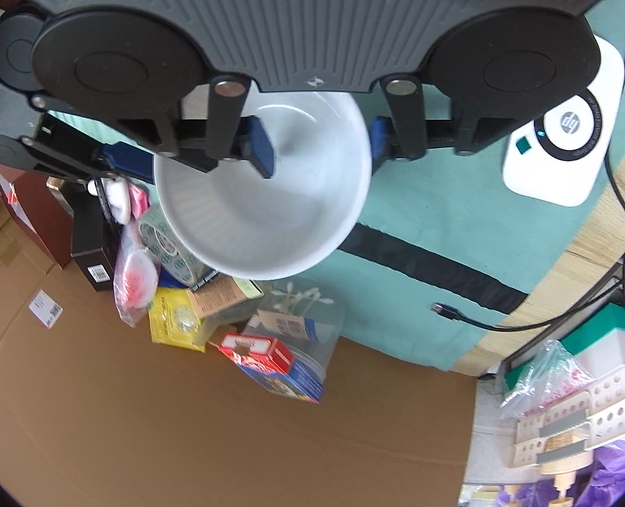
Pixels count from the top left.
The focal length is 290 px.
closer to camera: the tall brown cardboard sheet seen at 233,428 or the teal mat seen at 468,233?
The teal mat.
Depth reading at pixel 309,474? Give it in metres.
0.228m.
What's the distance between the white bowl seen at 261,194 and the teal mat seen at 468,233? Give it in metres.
0.138m.
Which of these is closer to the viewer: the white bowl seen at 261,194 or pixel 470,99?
Pixel 470,99.
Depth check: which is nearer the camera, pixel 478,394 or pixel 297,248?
Pixel 297,248.
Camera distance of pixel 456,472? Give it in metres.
0.228m.
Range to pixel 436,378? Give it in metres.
0.312m.
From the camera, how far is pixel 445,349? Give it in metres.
0.283m.
